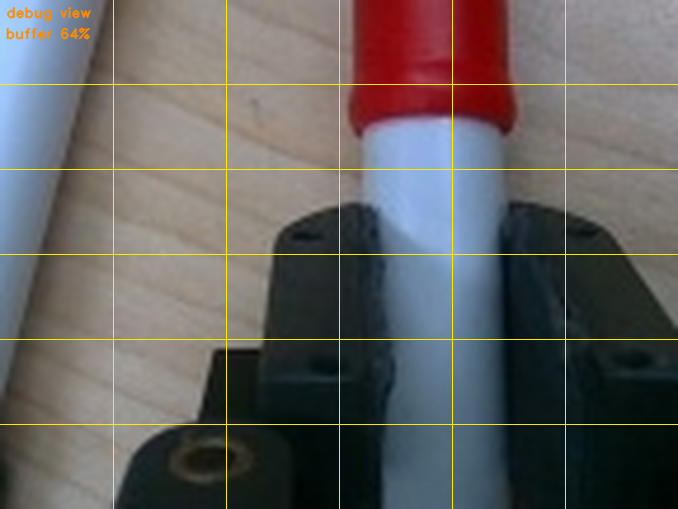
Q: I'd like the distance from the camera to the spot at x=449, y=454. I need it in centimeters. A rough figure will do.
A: ~8 centimetres.
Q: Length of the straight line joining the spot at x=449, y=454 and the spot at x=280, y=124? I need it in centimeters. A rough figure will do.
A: ~5 centimetres.
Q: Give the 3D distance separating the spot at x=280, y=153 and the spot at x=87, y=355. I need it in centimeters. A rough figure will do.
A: ~3 centimetres.
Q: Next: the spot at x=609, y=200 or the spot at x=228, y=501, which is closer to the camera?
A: The spot at x=228, y=501.
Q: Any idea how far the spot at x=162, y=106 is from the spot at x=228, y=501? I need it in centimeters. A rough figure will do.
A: ~7 centimetres.
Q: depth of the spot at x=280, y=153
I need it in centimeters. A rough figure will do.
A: ~12 centimetres.
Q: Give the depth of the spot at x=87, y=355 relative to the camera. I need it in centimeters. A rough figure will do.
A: ~12 centimetres.
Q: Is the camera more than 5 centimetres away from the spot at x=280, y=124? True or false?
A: True.
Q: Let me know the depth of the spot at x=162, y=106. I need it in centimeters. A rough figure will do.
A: ~12 centimetres.
